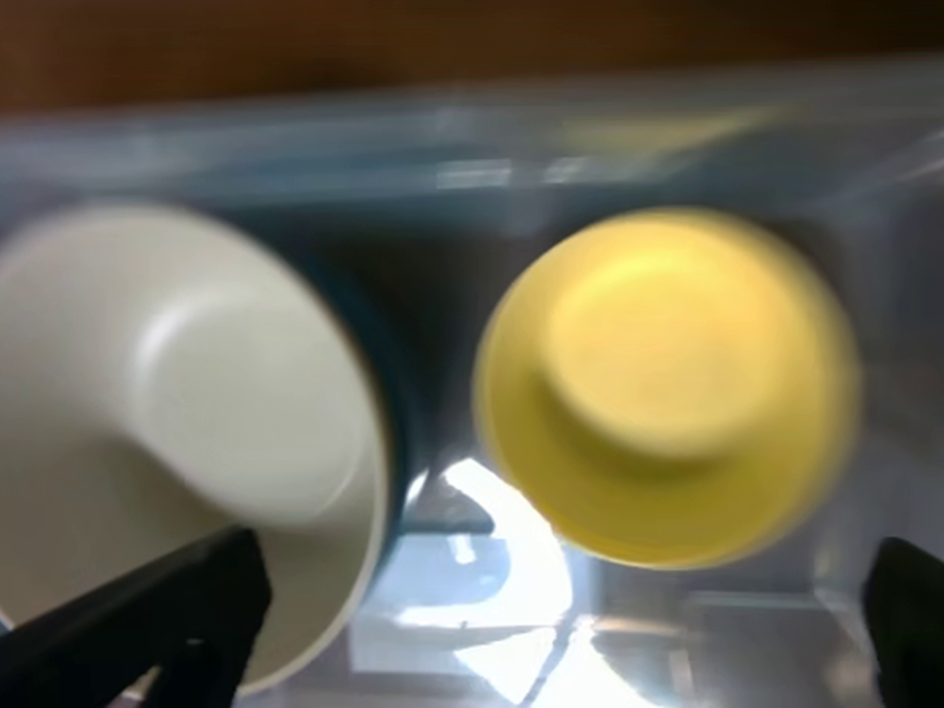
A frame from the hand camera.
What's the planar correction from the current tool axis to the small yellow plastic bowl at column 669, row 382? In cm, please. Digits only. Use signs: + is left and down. -4, 5
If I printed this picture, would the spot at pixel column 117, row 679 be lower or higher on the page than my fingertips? lower
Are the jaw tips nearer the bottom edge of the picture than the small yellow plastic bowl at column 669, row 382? yes
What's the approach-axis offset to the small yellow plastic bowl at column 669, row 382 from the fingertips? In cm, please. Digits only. 16
